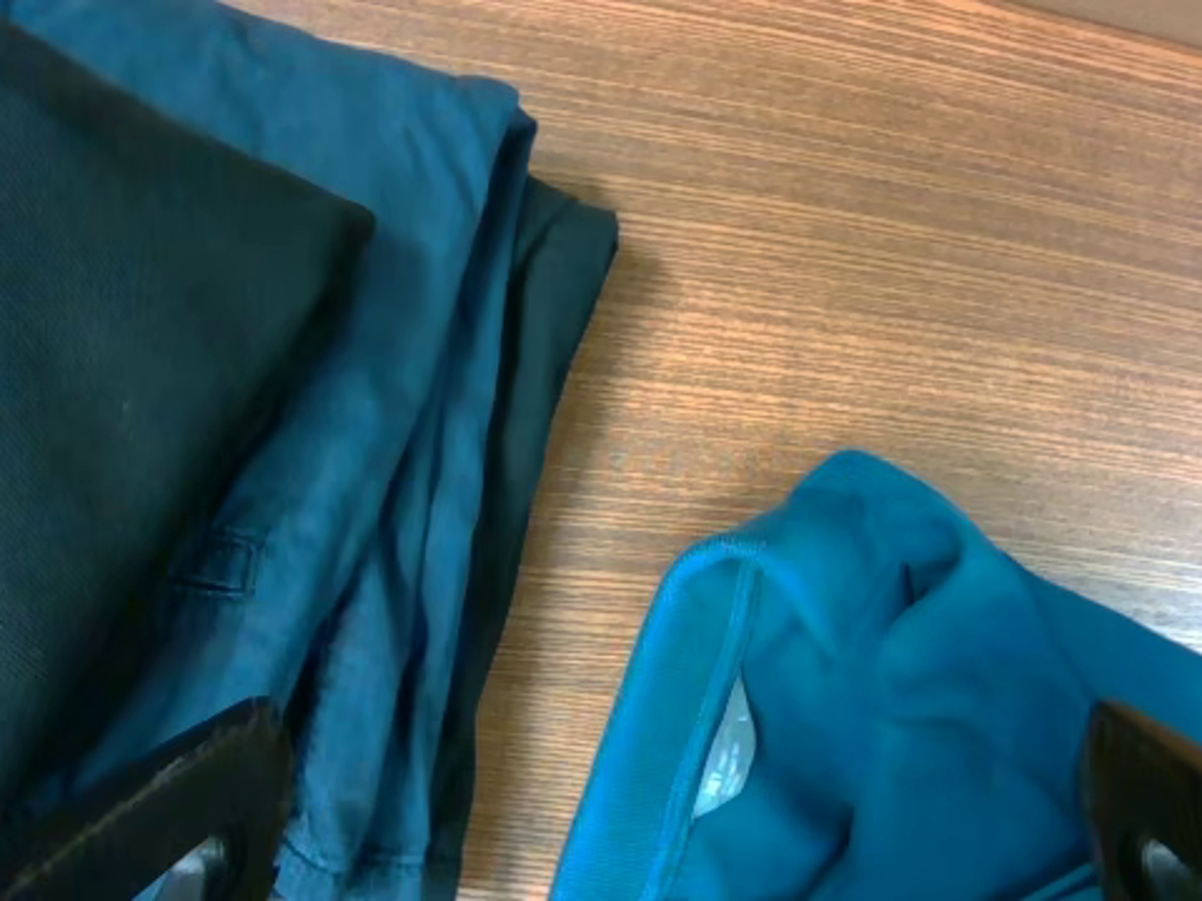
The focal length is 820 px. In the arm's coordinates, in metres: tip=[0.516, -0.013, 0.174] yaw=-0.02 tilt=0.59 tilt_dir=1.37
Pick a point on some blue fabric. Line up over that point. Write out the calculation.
Blue fabric: at (930, 664)
Where the gripper would land: (620, 617)
Error right in the image ≈ 0.100 m
Error up in the image ≈ -0.014 m
Image right, in the arm's axes = (cos(yaw), sin(yaw)) = (cos(-0.02), sin(-0.02)) = (1.000, -0.020)
Image up, in the arm's axes = (-sin(yaw), cos(yaw)) = (0.020, 1.000)
Move = error right × image right + error up × image up = 0.100 × (1.000, -0.020) + (-0.014) × (0.020, 1.000) = (0.100, -0.016) m
New position = tip + move = (0.516, -0.013) + (0.100, -0.016) = (0.616, -0.029) m
Distance to move = √(0.100² + (-0.016)²) = 0.101 m
Lined up before the move (within 0.02 m)? 0.101 ≥ 0.02, so no
